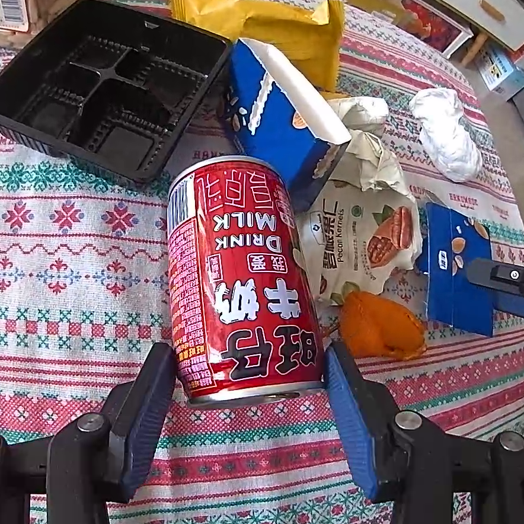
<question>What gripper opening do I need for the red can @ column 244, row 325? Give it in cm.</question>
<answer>Best guess: 4 cm.</answer>
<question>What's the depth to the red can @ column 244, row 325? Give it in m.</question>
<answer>Looks like 0.10 m.</answer>
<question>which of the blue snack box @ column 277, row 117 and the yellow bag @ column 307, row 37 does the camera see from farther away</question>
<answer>I think the yellow bag.</answer>
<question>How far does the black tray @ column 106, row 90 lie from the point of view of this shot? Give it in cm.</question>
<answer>The black tray @ column 106, row 90 sits about 19 cm away.</answer>
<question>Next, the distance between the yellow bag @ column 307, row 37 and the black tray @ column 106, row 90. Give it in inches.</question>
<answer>5 in or so.</answer>
